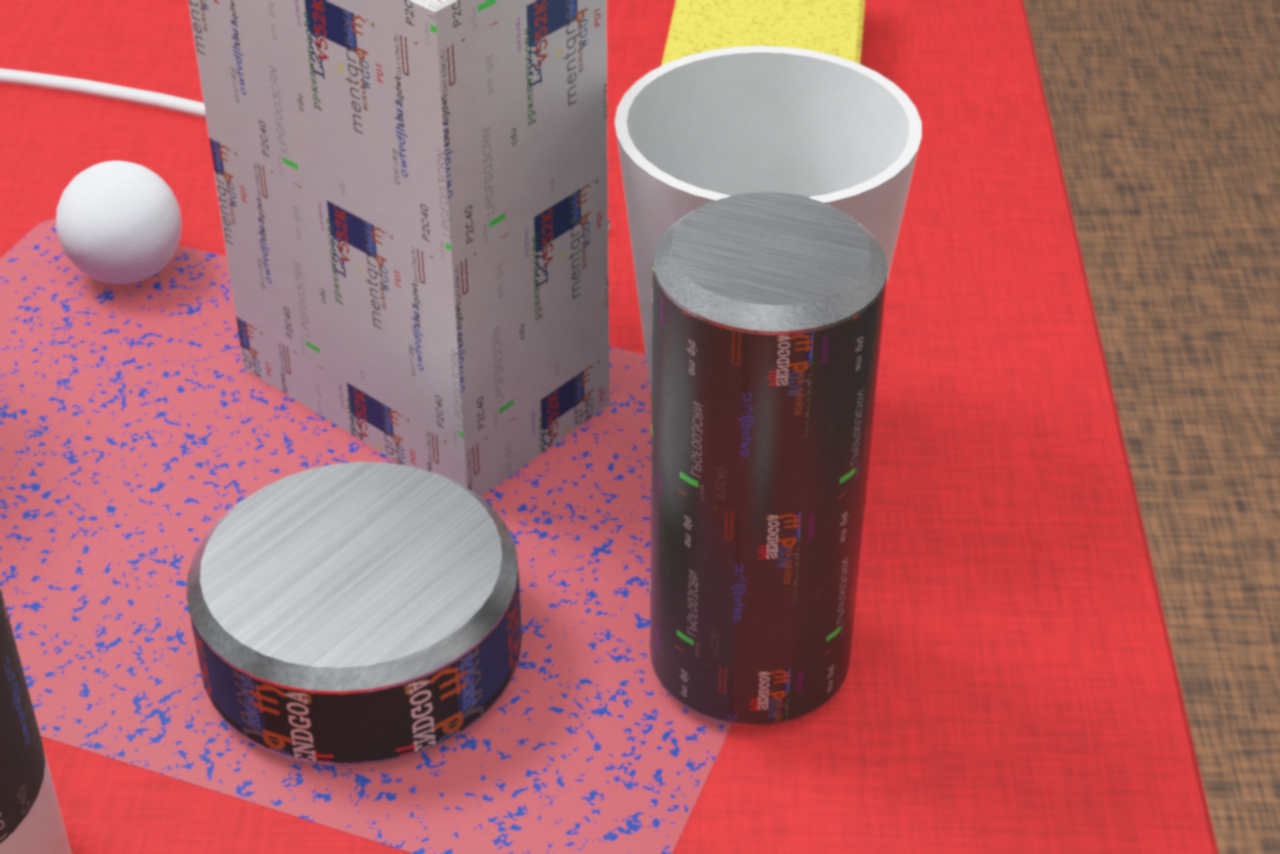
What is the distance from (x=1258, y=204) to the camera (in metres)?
2.271

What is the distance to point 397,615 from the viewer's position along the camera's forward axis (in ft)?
1.691

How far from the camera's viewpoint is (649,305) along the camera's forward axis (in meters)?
0.568

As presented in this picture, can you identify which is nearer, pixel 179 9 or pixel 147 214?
pixel 147 214

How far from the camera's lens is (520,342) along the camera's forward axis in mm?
584

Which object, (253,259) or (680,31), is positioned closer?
(253,259)

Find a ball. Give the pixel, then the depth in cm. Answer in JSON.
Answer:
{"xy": [118, 222], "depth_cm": 65.7}

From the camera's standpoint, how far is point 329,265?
0.585m

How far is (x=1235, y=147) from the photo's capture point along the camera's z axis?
2361mm

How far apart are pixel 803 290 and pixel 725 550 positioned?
72mm

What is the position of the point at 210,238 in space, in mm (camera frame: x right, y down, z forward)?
(-146, -64, 706)

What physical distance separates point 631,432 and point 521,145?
11.4cm

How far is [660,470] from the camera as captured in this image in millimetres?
495

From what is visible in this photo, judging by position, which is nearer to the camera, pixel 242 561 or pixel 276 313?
pixel 242 561

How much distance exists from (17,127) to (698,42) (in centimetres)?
25.2

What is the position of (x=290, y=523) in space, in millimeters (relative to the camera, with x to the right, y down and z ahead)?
(-91, 25, 542)

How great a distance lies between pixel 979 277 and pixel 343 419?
21.8cm

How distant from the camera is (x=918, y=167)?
2.434 ft
